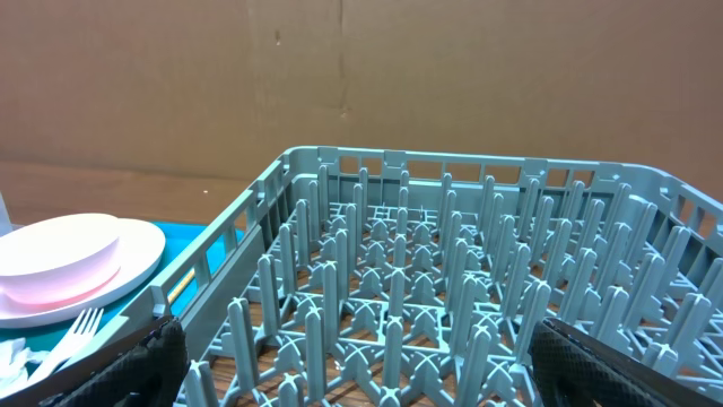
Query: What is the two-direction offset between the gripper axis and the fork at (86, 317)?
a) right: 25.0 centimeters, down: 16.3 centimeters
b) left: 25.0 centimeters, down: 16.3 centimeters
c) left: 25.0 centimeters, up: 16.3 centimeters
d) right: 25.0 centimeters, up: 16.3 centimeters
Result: b
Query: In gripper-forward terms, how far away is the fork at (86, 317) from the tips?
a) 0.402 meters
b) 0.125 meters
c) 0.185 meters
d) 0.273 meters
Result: c
